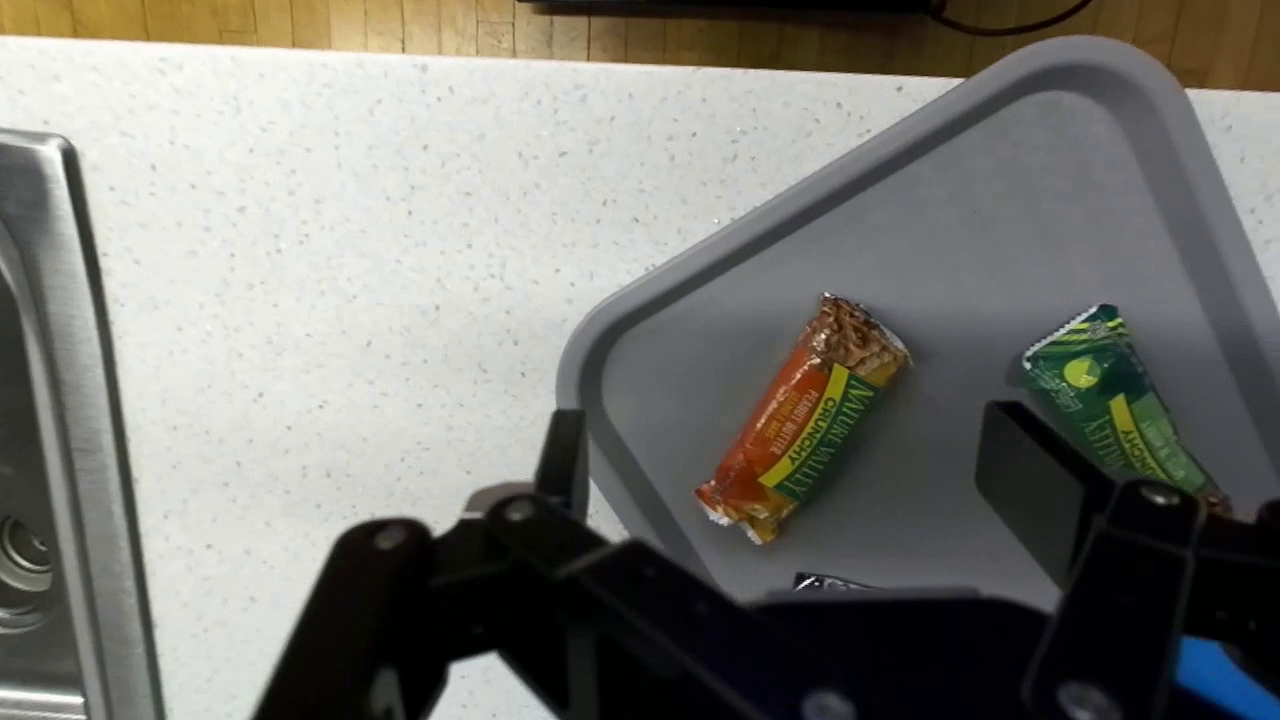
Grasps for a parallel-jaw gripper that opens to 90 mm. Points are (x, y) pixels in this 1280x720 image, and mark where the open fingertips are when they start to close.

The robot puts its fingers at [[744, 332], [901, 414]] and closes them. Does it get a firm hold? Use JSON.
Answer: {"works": true}

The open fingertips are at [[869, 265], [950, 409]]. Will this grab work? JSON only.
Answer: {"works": false, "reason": "slips"}

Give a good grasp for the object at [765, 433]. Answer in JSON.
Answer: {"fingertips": [[739, 387], [846, 448]]}

